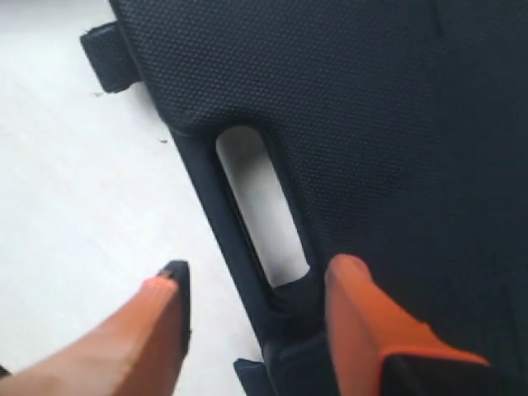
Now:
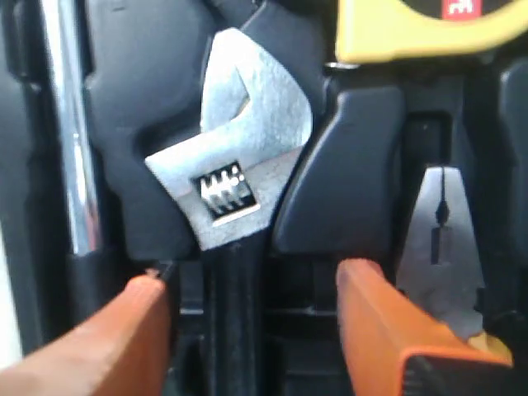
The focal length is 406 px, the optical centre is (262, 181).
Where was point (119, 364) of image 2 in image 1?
on the gripper
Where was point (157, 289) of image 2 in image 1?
on the gripper
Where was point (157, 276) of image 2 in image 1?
on the gripper
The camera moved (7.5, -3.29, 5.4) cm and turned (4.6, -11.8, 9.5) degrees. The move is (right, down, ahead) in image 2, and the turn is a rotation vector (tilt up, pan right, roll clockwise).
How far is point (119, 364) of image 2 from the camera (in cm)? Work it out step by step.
In image 1: it moves with the camera, so can't triangulate
Depth ≈ 7.0 cm
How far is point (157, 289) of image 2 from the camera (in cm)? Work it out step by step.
In image 1: it moves with the camera, so can't triangulate
Depth ≈ 9.6 cm
